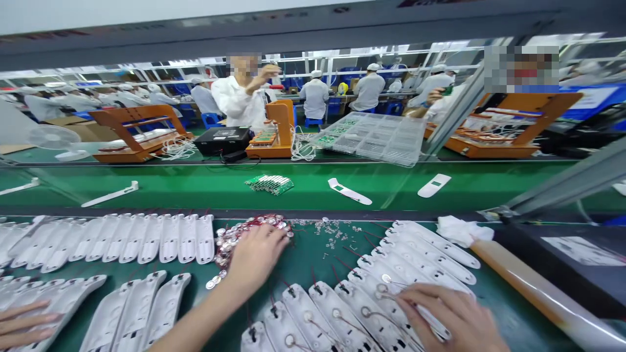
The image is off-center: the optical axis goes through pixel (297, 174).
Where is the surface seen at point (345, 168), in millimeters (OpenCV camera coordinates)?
(251, -38, 786)

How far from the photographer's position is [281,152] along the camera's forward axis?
669 millimetres

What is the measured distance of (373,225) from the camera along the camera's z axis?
363mm

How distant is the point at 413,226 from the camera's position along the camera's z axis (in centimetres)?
34.8

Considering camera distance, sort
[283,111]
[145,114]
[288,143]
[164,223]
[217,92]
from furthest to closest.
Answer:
1. [217,92]
2. [145,114]
3. [288,143]
4. [283,111]
5. [164,223]

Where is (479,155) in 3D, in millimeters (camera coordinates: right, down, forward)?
(729, -102, 602)

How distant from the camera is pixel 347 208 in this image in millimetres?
423

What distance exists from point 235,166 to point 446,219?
0.72 metres

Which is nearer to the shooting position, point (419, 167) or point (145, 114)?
point (419, 167)

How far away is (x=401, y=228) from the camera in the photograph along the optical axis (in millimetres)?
346

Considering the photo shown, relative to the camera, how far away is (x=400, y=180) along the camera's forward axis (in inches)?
26.18

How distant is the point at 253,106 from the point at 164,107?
0.50 m

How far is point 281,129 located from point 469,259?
700 mm

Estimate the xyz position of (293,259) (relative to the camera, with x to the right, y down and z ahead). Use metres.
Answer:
(-0.008, 0.231, 0.309)

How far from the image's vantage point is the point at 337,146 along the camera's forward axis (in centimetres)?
56.9

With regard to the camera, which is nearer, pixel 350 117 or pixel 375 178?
pixel 375 178

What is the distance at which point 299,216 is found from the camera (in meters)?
0.40

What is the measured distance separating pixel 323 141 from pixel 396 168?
0.45 m

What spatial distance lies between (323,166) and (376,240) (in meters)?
0.55

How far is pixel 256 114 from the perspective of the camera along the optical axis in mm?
1112

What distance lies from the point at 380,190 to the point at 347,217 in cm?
27.0

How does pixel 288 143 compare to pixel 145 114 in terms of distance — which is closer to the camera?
pixel 288 143

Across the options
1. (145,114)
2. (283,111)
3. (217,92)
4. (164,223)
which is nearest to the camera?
(164,223)
